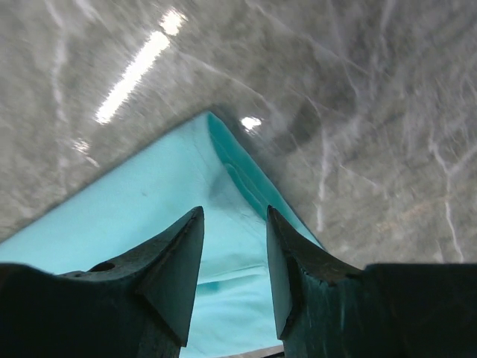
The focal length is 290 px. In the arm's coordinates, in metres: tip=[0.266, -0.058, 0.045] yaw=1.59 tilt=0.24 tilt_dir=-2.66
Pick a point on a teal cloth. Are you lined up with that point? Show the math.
Teal cloth: at (197, 165)
Where the gripper would land: (241, 178)
Error right in the image ≈ -0.025 m
Error up in the image ≈ 0.006 m
Image right, in the arm's axes = (cos(yaw), sin(yaw)) = (cos(1.59), sin(1.59)) = (-0.019, 1.000)
Image up, in the arm's axes = (-sin(yaw), cos(yaw)) = (-1.000, -0.019)
Move = error right · image right + error up · image up = -0.025 · (-0.019, 1.000) + 0.006 · (-1.000, -0.019) = (-0.006, -0.025) m
Target = tip + move = (0.266, -0.058) + (-0.006, -0.025) = (0.260, -0.083) m
Length of the move = √((-0.006)² + (-0.025)²) = 0.026 m
Lined up (within 0.02 m)? 0.026 ≥ 0.02, so no
